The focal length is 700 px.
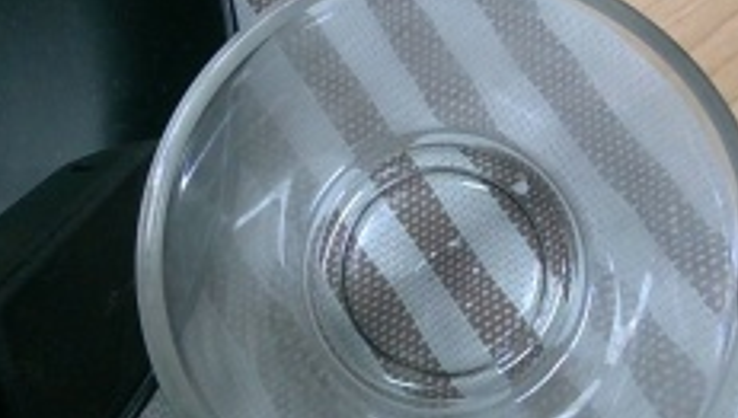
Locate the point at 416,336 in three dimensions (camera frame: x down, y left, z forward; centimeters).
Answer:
(2.9, -1.1, 16.3)

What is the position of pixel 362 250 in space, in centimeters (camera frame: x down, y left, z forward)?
(1.0, 0.1, 16.6)

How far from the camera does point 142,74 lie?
0.542 ft

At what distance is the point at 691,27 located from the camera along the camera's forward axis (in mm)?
166

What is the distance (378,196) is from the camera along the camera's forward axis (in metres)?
0.165

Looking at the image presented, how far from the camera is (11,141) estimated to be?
0.171m

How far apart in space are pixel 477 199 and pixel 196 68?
71 millimetres

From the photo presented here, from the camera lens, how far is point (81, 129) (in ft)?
0.554

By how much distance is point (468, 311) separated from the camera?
16.2 centimetres

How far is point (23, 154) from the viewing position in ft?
0.558

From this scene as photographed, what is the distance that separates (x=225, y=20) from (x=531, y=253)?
87 millimetres

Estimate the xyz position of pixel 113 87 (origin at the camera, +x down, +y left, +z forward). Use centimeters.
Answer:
(-2.9, 6.1, 16.8)

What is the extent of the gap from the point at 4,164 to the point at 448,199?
0.107 metres

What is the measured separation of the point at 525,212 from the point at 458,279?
22 millimetres

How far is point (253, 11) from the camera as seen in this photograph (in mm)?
178

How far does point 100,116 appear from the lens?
0.551 feet
